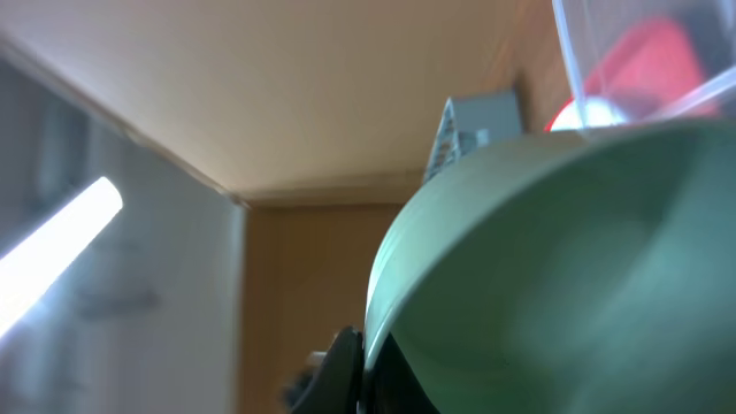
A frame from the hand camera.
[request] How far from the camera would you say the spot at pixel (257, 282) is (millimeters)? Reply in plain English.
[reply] Along the camera's viewing axis, the spot at pixel (257, 282) is 1187 millimetres out.
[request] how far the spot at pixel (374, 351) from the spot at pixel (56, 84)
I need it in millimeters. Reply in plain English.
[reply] The spot at pixel (56, 84) lies at a distance from the spot at pixel (374, 351) of about 837 millimetres.
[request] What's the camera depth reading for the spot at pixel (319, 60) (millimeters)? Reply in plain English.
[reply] In camera coordinates, the spot at pixel (319, 60) has a depth of 627 millimetres.
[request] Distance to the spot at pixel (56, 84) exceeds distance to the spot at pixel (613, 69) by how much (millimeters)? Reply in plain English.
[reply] Depth-wise, the spot at pixel (56, 84) exceeds the spot at pixel (613, 69) by 312 millimetres.
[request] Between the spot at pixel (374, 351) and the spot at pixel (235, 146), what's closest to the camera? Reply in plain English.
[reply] The nearer to the camera, of the spot at pixel (374, 351) and the spot at pixel (235, 146), is the spot at pixel (374, 351).
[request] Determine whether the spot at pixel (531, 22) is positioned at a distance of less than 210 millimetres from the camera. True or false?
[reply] False
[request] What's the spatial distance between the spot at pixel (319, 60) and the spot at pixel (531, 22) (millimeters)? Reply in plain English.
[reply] The segment joining the spot at pixel (319, 60) and the spot at pixel (531, 22) has a length of 329 millimetres.
